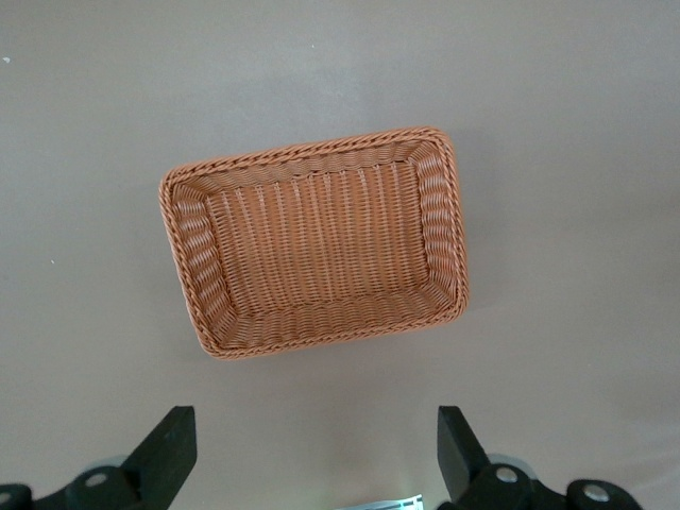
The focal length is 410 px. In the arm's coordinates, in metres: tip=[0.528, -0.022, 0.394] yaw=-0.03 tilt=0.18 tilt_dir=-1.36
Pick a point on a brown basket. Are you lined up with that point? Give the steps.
Brown basket: pixel (308, 244)
Going straight down, the gripper lands at: (322, 229)
Offset right in the image: about -0.018 m
Offset up in the image: about -0.020 m
Image right, in the arm's axes = (cos(yaw), sin(yaw)) = (cos(-0.03), sin(-0.03)) = (1.000, -0.030)
Image up, in the arm's axes = (-sin(yaw), cos(yaw)) = (0.030, 1.000)
Move = offset right * image right + offset up * image up = -0.018 * (1.000, -0.030) + (-0.020) * (0.030, 1.000) = (-0.019, -0.019) m
Target = tip + move = (0.528, -0.022) + (-0.019, -0.019) = (0.509, -0.041) m
Length of the move = sqrt((-0.019)^2 + (-0.019)^2) = 0.027 m
Lined up (within 0.02 m)? 0.027 >= 0.02, so no
